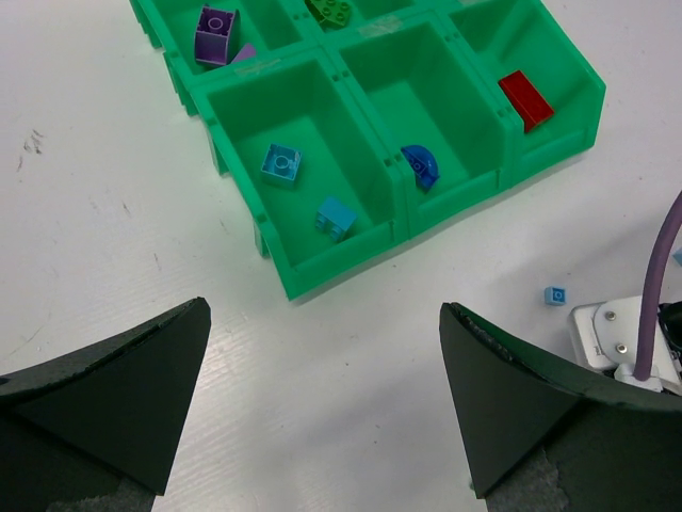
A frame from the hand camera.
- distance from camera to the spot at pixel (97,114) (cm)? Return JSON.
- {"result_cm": 39.4}
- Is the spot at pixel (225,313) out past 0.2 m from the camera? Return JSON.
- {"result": true}
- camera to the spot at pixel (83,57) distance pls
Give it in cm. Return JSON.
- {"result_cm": 41.0}
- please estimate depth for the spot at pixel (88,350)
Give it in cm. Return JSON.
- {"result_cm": 9.6}
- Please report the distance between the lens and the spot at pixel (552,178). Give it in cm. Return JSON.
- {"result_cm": 45.8}
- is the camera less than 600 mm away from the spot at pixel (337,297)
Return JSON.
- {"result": true}
